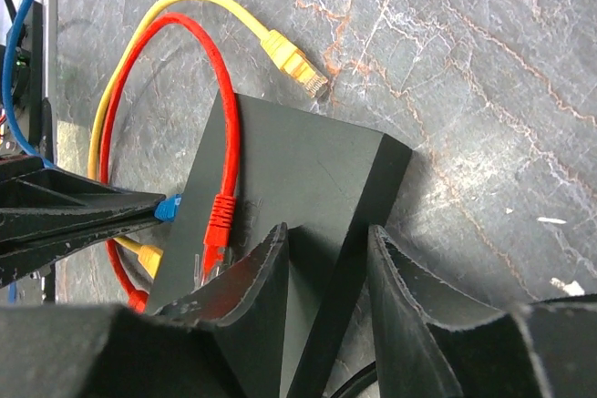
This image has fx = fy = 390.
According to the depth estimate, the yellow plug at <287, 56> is 18.8 cm from the camera.
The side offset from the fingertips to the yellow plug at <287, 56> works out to 2.0 cm left.
